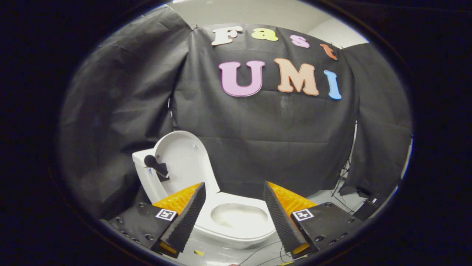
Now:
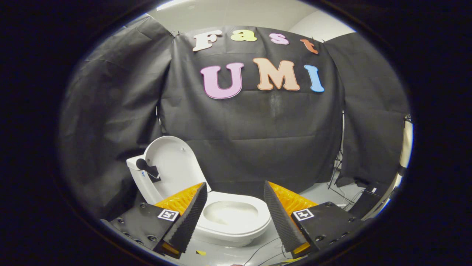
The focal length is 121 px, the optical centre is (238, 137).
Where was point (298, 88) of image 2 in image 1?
[317, 93]
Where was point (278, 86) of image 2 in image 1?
[298, 89]
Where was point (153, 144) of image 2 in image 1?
[165, 139]
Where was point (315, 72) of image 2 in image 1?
[334, 79]
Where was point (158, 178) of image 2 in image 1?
[167, 177]
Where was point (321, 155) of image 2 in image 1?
[331, 162]
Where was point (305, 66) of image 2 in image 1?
[325, 72]
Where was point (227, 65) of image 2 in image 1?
[247, 63]
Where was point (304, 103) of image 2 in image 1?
[321, 109]
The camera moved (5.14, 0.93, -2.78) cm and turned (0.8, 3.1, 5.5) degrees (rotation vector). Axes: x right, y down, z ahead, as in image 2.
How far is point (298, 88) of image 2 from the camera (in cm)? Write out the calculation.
Same point in image 1: (317, 93)
Lens distortion: too large to triangulate
Depth by eye ≈ 74.4 cm
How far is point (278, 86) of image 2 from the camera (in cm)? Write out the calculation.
Same point in image 1: (298, 89)
Lens distortion: too large to triangulate
Depth by eye ≈ 73.5 cm
